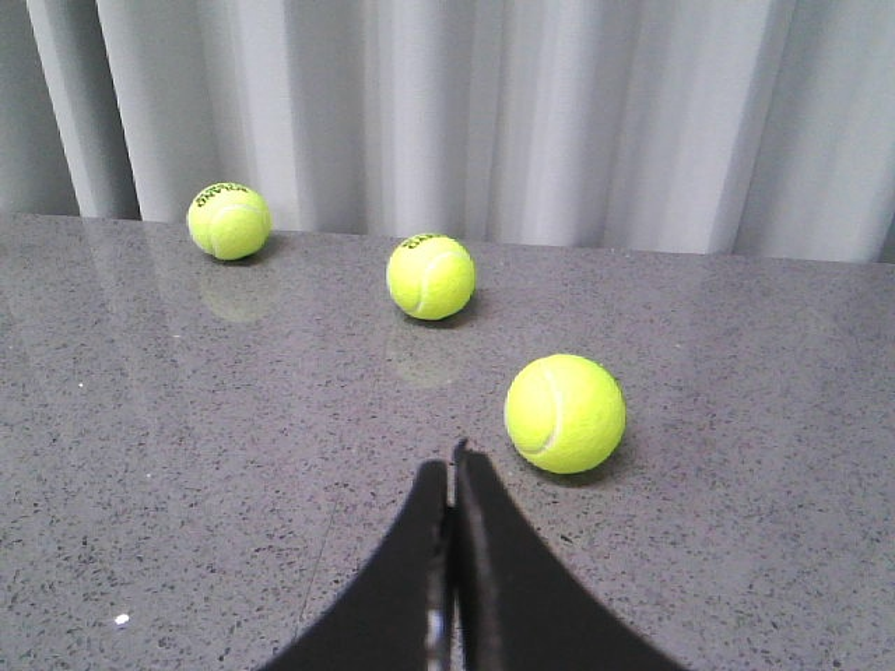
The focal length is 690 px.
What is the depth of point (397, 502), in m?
0.375
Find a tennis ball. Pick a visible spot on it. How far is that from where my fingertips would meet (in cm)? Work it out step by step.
Where the fingertips would meet: at (460, 508), depth ≈ 11.7 cm
Tennis ball: at (564, 411), depth ≈ 36.6 cm
Ahead = object depth - fingertip depth = 36.6 - 11.7 = 24.9 cm
Right of the fingertips ≈ 6.1 cm
Down from the fingertips ≈ 1.7 cm
Distance = sqrt(ahead^2 + right^2 + down^2) = sqrt(24.9^2 + 6.1^2 + 1.7^2) = 25.7 cm
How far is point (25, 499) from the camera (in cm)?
37.1
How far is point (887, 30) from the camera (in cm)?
56.6
